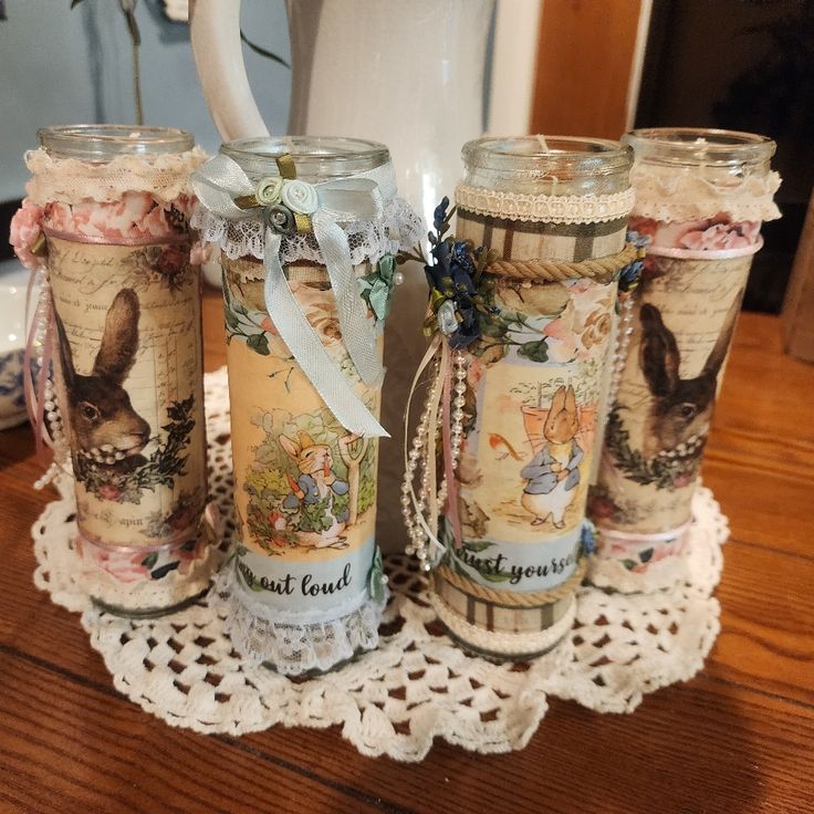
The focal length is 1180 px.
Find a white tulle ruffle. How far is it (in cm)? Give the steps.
Pixel: (304, 244)
Endpoints: (200, 238), (424, 236)
Size in pixels = √((424 − 200)² + (238 − 236)²) = 224 px
Physical size ≈ 8.1 cm
Depth = focal length × physical size ÷ size in pixels = 1180 × 8.1 ÷ 224 = 42.7 cm
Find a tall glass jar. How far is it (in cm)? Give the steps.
Pixel: (296, 398)
Endpoints: (301, 672), (305, 137)
Size in pixels = √((305 − 301)² + (672 − 137)²) = 535 px
Physical size ≈ 20.3 cm
Depth = focal length × physical size ÷ size in pixels = 1180 × 20.3 ÷ 535 = 44.8 cm
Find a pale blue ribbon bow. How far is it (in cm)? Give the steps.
Pixel: (340, 274)
Endpoints: (222, 155), (377, 436)
Size in pixels = √((377 − 222)² + (436 − 155)²) = 321 px
Physical size ≈ 11.6 cm
Depth = focal length × physical size ÷ size in pixels = 1180 × 11.6 ÷ 321 = 42.6 cm
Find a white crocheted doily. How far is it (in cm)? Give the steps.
Pixel: (403, 658)
Endpoints: (38, 586), (701, 658)
Size in pixels = √((701 − 38)² + (658 − 586)²) = 667 px
Physical size ≈ 27.7 cm
Depth = focal length × physical size ÷ size in pixels = 1180 × 27.7 ÷ 667 = 49.0 cm
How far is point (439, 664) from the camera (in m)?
0.492
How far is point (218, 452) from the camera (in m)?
0.641
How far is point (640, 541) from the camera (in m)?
0.535
